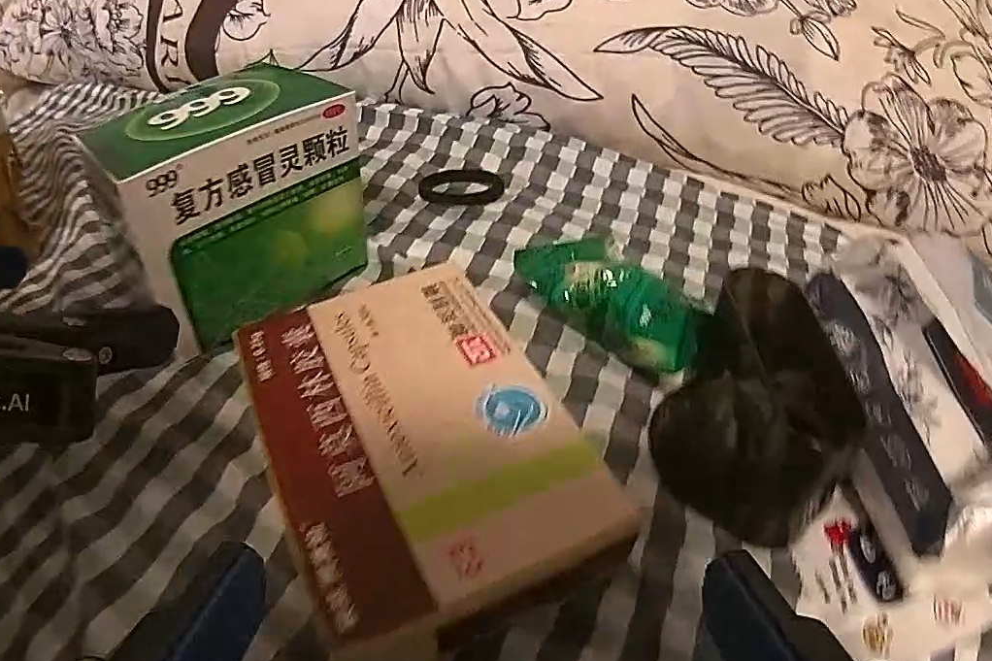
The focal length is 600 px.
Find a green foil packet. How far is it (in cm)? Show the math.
Pixel: (614, 297)
Opposite edges: (585, 333), (634, 264)
Size in the image = √((634 − 585)² + (333 − 264)²) = 85 px
True size ≈ 2.9 cm
Depth = focal length × true size ÷ size in the image = 600 × 2.9 ÷ 85 = 20.5 cm
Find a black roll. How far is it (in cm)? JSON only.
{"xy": [770, 406], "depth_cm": 14.2}
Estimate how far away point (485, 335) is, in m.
0.17
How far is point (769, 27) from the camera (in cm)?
25.2
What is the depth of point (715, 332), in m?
0.17
